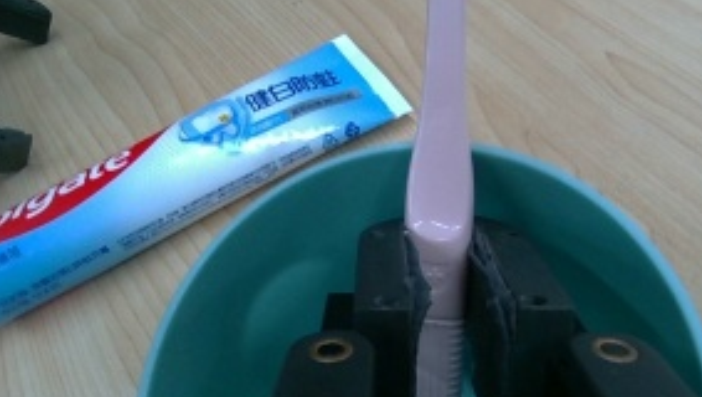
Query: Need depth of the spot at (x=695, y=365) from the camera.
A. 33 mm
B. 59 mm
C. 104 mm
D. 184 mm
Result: B
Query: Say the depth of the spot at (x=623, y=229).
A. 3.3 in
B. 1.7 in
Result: A
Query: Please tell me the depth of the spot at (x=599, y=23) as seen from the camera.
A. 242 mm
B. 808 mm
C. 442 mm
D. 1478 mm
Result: A
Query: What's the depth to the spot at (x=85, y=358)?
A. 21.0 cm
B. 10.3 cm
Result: A
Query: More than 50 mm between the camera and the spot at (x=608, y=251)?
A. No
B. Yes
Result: B
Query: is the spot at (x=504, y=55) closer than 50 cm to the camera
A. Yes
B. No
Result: A
